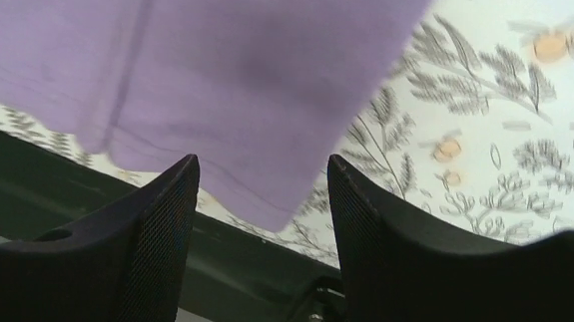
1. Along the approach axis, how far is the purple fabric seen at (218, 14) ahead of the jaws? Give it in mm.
~66 mm
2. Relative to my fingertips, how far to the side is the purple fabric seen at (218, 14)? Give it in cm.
2.0 cm left
